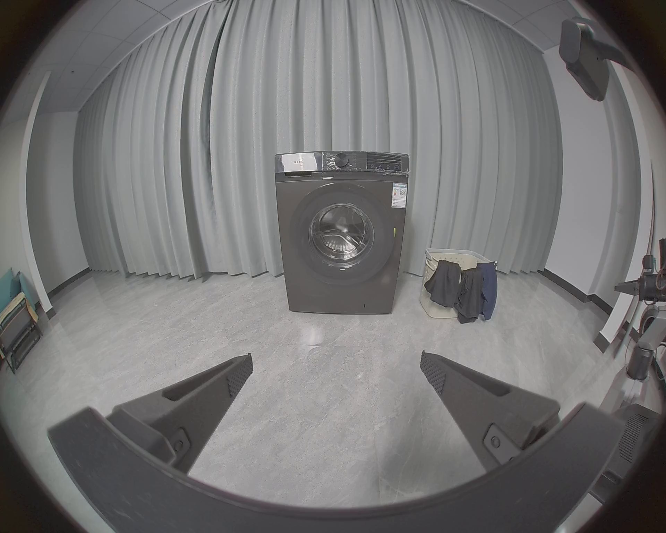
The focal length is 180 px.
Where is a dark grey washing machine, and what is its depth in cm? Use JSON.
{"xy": [341, 202], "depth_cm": 74.1}
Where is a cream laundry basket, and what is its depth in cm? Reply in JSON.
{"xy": [466, 258], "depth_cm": 101.1}
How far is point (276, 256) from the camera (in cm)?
139.4
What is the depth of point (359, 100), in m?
0.968
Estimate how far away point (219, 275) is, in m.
1.486
